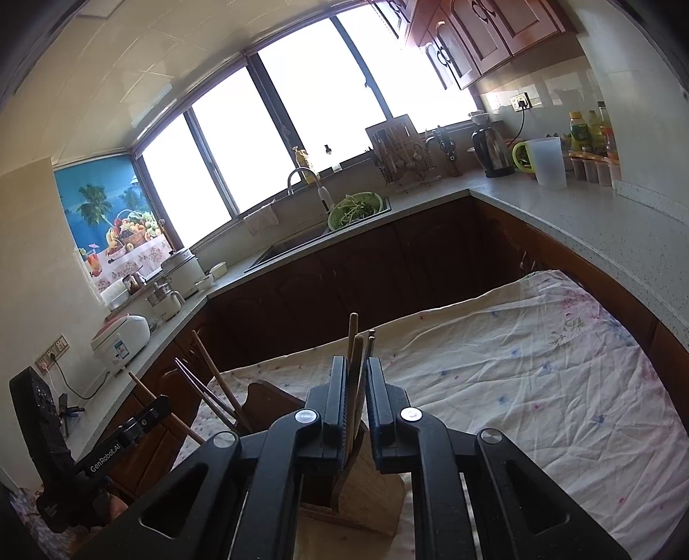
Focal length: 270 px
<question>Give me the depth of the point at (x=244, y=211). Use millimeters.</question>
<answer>about 1835 mm</answer>
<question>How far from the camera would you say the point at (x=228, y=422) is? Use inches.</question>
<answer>about 8.8 in</answer>
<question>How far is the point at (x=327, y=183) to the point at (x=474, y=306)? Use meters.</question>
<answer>about 1.370 m</answer>
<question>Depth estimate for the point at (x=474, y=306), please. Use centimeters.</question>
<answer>about 41.0 cm</answer>
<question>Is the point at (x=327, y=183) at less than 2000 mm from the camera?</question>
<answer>yes</answer>
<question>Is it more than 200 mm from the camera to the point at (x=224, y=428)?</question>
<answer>yes</answer>
